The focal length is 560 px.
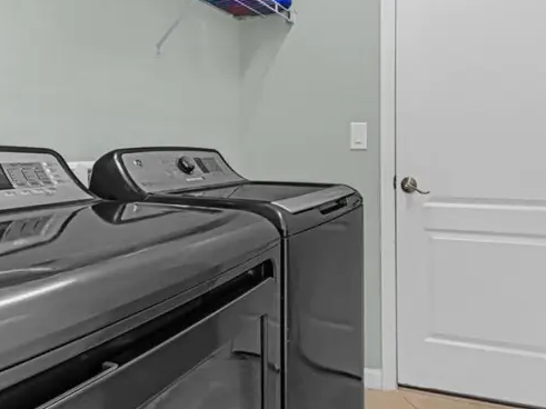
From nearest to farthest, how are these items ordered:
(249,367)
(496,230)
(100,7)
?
(249,367) → (100,7) → (496,230)

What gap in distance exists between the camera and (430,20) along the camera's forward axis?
7.38 ft

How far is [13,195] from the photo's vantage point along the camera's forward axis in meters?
1.14

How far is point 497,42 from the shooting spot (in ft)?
6.99

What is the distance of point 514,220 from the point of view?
84.5 inches

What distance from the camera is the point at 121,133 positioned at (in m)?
1.83

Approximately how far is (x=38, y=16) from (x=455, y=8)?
1.55 m

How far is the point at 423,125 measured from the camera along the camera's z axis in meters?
2.29

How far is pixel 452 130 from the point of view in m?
2.23

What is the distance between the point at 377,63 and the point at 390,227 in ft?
2.33

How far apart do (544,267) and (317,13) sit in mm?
1446

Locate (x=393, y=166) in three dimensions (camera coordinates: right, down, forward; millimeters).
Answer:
(519, -165, 2351)

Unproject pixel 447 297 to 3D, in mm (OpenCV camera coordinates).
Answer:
(737, 392, 2298)

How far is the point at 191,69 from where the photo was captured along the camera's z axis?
87.0 inches

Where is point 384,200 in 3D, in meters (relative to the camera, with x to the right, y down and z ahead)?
(0.48, -0.02, 2.37)

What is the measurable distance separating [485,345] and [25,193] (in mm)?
1835

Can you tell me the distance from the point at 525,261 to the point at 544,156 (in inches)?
16.8

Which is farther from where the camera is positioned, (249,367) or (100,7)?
(100,7)

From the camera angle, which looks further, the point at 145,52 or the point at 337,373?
the point at 145,52

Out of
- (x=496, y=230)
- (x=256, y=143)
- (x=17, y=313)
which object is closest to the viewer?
(x=17, y=313)

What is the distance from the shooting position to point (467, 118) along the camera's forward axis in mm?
2199

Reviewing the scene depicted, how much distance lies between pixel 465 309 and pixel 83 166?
158cm

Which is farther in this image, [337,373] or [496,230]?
[496,230]
